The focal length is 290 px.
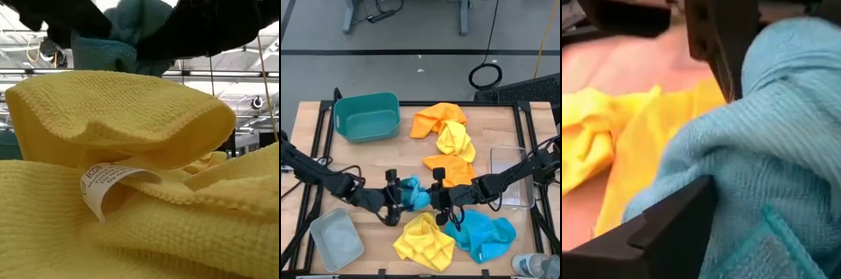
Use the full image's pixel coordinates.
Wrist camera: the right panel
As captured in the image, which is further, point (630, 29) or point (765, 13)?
point (630, 29)

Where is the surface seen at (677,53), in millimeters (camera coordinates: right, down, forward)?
(-39, -147, 516)

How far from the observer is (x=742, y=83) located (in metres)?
0.118

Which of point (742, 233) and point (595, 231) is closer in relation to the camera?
point (742, 233)

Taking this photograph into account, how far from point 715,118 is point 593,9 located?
0.291 ft

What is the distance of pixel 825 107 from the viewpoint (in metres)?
0.087

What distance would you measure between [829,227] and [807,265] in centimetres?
1.4

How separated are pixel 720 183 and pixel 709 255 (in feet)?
0.087

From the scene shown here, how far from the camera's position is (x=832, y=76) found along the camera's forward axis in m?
0.090

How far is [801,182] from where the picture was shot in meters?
0.092

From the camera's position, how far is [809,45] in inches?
3.85

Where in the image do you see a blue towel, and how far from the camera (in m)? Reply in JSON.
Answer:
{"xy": [812, 131], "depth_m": 0.086}

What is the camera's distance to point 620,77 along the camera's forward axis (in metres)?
0.523

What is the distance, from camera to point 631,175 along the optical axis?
34.1 centimetres

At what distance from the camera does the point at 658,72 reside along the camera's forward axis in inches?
19.53

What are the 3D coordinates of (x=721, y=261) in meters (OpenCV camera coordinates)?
(0.007, 0.043, 0.102)

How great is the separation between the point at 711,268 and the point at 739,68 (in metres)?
0.078

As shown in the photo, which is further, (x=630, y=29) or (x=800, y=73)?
(x=630, y=29)
